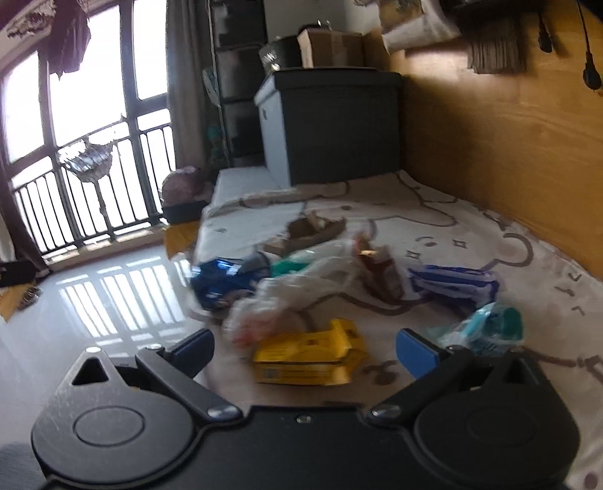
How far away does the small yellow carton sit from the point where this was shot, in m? 0.236 m
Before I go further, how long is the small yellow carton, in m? 0.101 m
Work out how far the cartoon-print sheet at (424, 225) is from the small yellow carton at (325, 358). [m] 0.395 m
